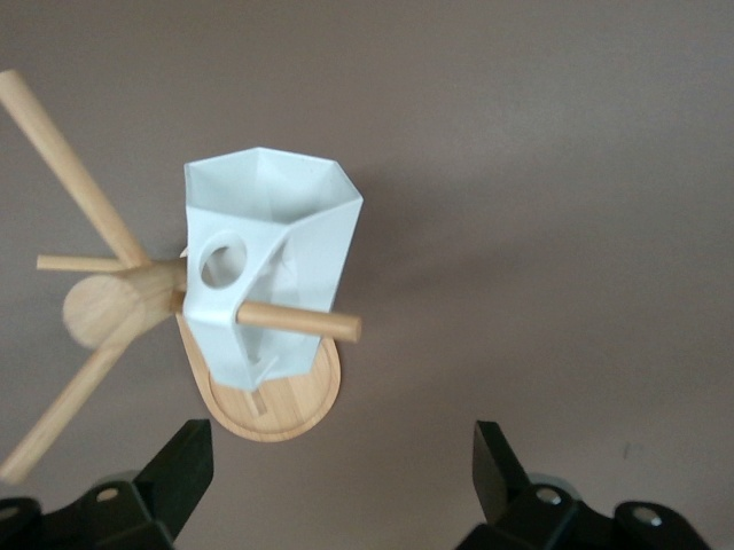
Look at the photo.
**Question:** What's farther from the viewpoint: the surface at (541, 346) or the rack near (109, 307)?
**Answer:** The surface at (541, 346)

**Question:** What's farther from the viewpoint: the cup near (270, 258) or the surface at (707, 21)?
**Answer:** The surface at (707, 21)

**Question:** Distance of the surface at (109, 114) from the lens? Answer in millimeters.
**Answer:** 396 mm

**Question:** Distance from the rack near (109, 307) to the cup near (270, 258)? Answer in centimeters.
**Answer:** 5.8 cm

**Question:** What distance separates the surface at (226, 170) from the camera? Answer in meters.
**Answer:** 0.216 m

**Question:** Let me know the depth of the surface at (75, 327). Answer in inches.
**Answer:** 5.7 in

